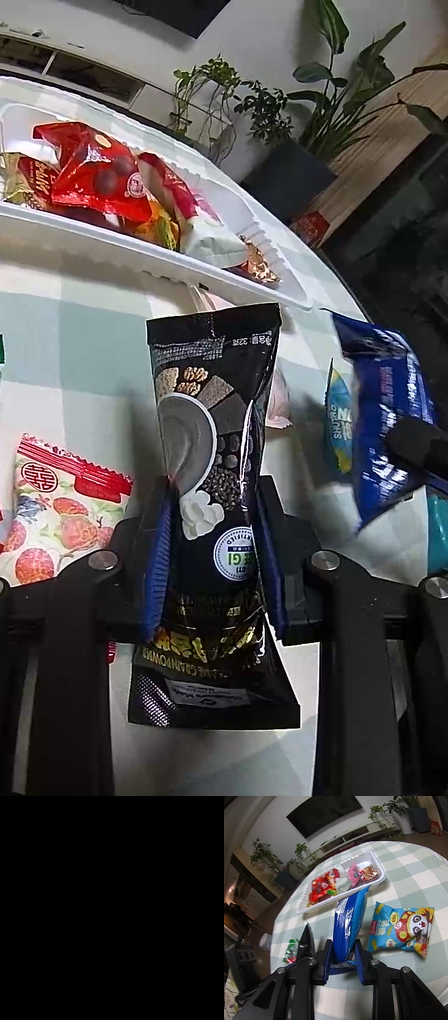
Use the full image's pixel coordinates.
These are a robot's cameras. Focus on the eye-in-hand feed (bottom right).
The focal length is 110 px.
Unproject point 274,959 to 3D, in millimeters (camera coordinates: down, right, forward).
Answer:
(181, -229, 304)

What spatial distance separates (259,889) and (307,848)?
187.7 centimetres

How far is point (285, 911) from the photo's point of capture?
47.6 centimetres

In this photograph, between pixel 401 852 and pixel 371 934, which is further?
pixel 401 852

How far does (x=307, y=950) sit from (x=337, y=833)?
2253 millimetres

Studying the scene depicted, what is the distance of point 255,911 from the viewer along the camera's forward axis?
3274 mm

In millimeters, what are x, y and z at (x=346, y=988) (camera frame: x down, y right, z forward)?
(129, 14, 134)

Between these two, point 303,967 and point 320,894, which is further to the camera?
point 320,894

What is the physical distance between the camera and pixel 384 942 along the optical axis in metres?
0.12

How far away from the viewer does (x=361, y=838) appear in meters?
1.65

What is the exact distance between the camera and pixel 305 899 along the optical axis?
36.9 centimetres

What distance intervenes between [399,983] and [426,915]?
0.10m

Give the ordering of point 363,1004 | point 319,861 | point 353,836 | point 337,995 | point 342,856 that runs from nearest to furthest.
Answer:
1. point 363,1004
2. point 337,995
3. point 342,856
4. point 353,836
5. point 319,861

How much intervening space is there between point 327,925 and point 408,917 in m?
0.18

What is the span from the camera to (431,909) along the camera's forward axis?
0.11 metres

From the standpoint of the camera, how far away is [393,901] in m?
0.18

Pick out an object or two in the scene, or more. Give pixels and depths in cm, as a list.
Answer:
- panda packet (403, 929): 10.8 cm
- white tray (378, 880): 19.6 cm
- blue packet (349, 923): 11.4 cm

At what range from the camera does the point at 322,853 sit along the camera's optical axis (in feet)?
6.03
